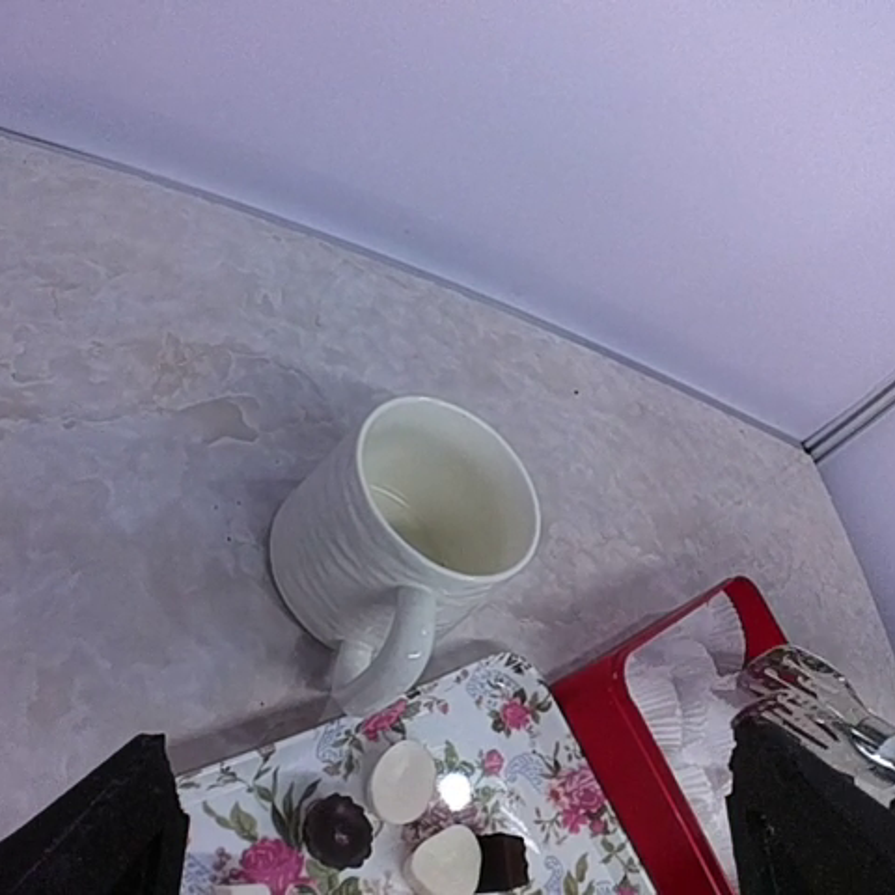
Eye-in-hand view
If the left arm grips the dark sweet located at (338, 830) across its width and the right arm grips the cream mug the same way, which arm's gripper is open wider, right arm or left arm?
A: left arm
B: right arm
B: right arm
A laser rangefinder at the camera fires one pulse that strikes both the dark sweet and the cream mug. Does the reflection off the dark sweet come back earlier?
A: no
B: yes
B: yes
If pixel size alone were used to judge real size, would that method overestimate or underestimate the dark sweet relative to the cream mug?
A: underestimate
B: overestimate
B: overestimate
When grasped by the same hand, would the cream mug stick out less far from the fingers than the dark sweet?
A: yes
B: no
B: no
